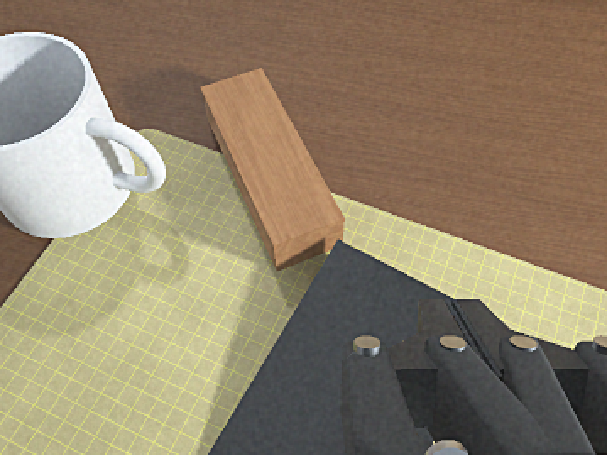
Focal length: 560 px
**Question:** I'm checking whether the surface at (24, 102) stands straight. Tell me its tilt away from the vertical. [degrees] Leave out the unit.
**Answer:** 0

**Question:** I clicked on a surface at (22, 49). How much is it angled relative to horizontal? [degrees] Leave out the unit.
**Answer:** 90

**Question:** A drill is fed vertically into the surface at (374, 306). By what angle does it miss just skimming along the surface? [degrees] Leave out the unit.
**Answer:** 81

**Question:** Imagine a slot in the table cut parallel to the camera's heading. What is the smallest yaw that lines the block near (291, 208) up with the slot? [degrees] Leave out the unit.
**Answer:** 22

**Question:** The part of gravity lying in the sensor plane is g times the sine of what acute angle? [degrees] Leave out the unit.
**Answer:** 31

